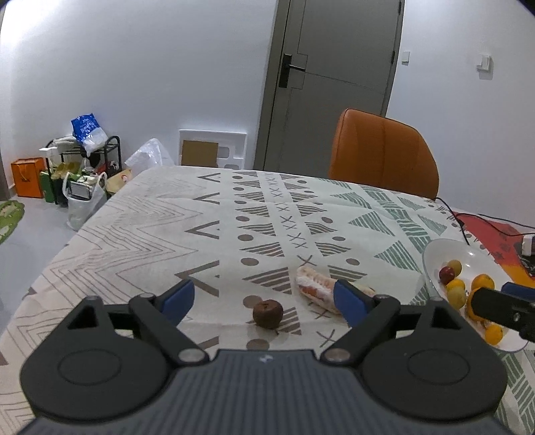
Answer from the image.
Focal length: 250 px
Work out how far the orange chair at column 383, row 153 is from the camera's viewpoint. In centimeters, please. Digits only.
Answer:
76.5
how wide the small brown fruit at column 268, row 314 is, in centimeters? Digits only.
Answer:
2.6
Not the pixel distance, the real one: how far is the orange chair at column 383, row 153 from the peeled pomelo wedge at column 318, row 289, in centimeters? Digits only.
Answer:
71.5
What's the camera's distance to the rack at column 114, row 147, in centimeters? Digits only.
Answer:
143.9
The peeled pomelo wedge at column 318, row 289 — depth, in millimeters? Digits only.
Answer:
224
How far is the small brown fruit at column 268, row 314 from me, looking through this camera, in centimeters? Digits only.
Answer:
19.3
